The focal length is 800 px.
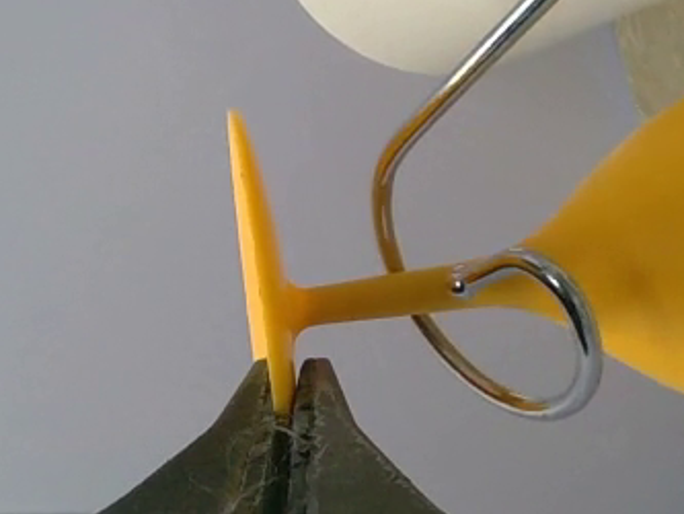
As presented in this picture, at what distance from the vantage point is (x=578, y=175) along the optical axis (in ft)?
1.928

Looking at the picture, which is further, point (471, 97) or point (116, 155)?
point (471, 97)

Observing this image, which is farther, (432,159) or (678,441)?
(678,441)

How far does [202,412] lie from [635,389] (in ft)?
1.120

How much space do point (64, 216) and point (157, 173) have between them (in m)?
0.061

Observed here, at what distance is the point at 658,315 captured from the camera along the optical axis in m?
0.142

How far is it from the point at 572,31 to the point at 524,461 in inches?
14.10

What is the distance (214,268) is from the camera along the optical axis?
0.510 m

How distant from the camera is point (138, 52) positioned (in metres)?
0.480

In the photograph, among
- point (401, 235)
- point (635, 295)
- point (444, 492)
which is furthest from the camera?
point (444, 492)

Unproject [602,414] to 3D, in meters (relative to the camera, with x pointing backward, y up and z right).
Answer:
(-0.622, -0.122, 0.203)

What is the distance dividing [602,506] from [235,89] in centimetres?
42.9

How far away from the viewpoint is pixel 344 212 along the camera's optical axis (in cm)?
53.4

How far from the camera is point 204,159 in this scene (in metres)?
0.501

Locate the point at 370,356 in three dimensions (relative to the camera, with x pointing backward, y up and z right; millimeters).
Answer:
(-552, -68, 20)

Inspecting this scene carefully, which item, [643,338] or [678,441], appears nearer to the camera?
[643,338]

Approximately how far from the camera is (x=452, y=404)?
57.7 cm

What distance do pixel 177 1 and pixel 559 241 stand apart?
0.391 meters

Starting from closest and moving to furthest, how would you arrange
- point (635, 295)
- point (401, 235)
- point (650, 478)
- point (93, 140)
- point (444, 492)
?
point (635, 295) < point (93, 140) < point (401, 235) < point (444, 492) < point (650, 478)

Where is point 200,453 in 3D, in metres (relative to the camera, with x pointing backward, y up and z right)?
(-0.099, -0.024, -0.018)

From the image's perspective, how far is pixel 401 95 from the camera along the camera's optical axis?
1.760 feet

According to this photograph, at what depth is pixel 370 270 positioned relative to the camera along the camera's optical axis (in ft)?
1.783

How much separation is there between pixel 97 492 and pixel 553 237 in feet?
1.396
